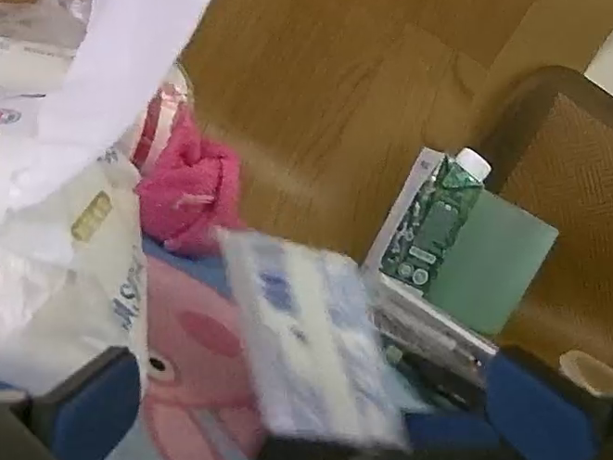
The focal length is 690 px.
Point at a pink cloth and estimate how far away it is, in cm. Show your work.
Position in the image: (190, 189)
Edge pixels: (166, 247), (221, 145)
Apparent span = √((221 - 166)² + (247 - 145)²) = 116 px
True span ≈ 6.4 cm
Distance from the camera = focal length × true span / apparent span = 690 × 6.4 / 116 = 38.1 cm
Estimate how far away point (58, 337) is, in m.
0.157
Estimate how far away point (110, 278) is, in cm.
18.3
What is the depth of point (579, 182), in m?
0.594
